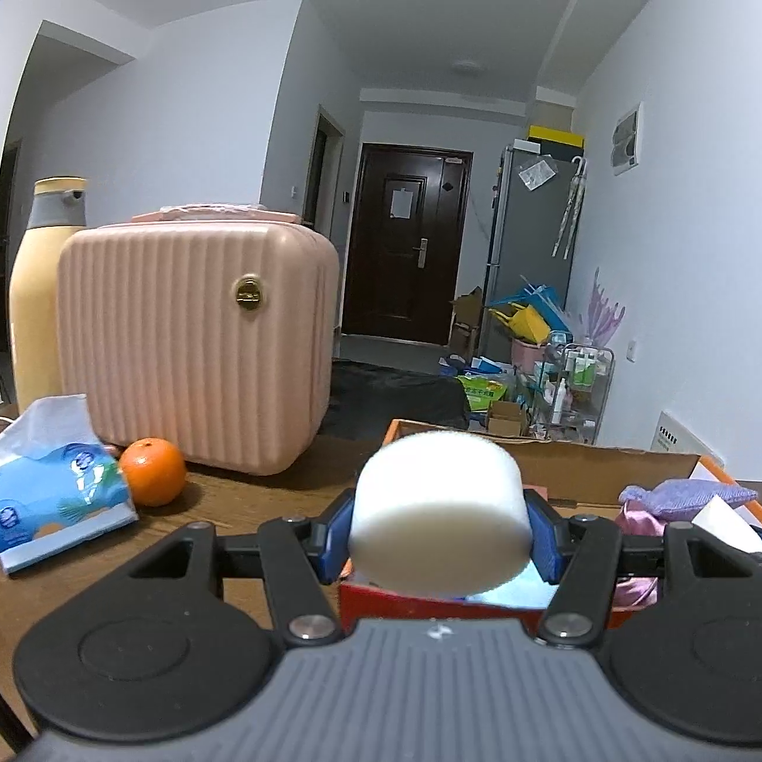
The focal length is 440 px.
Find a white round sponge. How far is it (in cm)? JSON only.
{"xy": [439, 509], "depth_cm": 11.6}
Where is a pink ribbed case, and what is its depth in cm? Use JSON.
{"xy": [166, 356], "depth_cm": 34.3}
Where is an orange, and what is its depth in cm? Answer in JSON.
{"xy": [152, 466], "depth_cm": 30.3}
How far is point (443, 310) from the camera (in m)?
4.740
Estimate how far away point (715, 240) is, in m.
1.121
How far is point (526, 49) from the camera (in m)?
2.566
